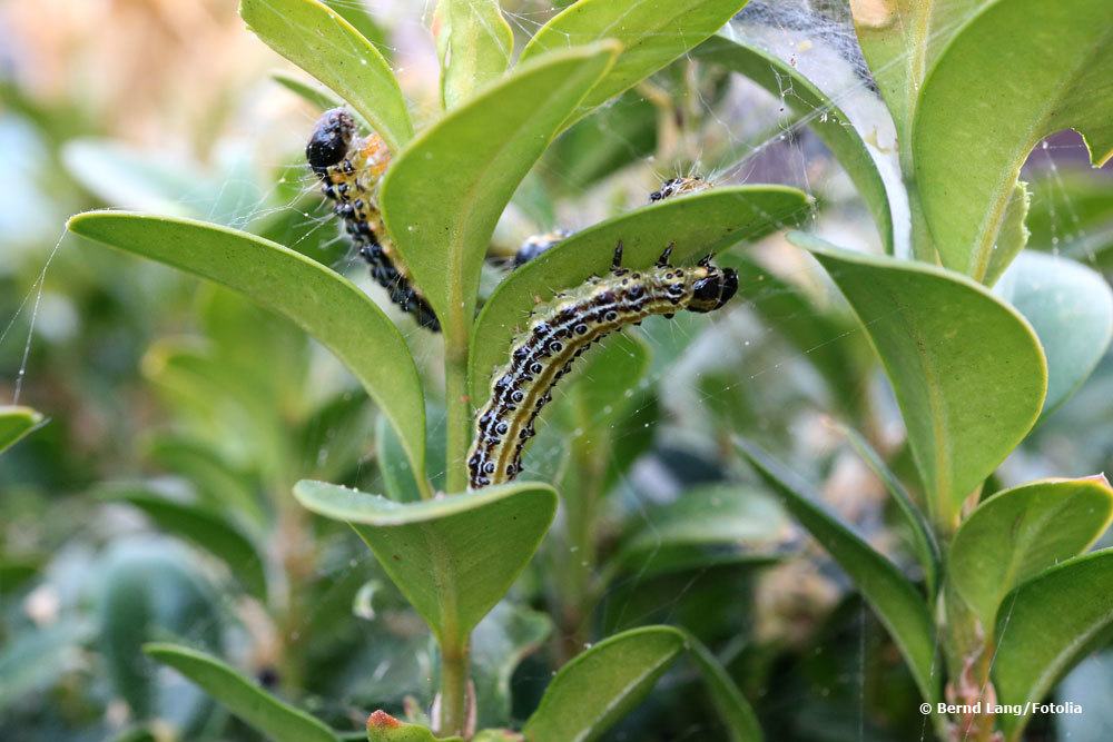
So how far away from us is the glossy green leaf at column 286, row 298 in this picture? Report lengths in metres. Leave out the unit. 0.083
